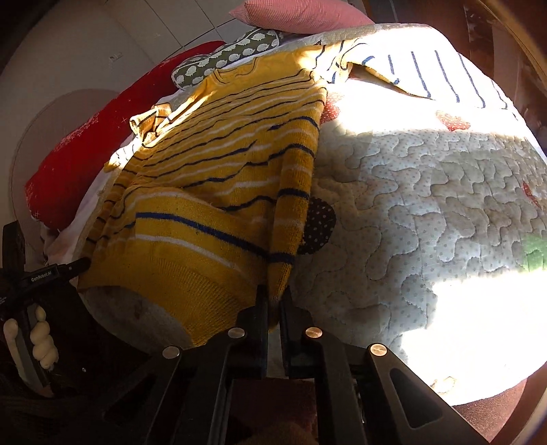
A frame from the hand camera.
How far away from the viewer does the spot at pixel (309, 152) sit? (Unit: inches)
5.9

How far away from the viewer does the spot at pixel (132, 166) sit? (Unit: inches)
13.3

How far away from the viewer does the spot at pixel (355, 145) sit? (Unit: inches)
6.4

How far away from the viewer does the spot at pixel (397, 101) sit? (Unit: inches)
6.5

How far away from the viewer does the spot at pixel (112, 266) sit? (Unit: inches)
7.8

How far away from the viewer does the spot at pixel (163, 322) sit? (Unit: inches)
6.8

